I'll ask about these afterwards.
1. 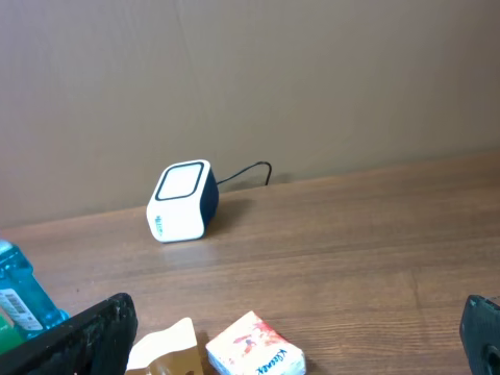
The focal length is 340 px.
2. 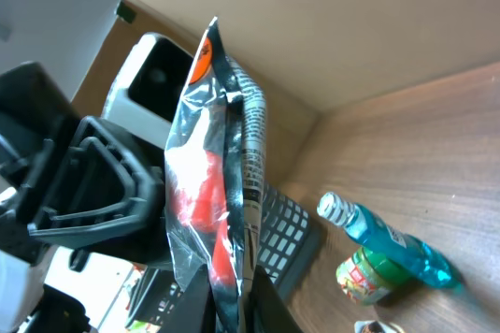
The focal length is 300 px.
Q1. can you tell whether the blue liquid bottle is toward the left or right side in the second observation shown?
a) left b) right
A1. b) right

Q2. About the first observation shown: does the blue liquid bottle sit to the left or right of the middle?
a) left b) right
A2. a) left

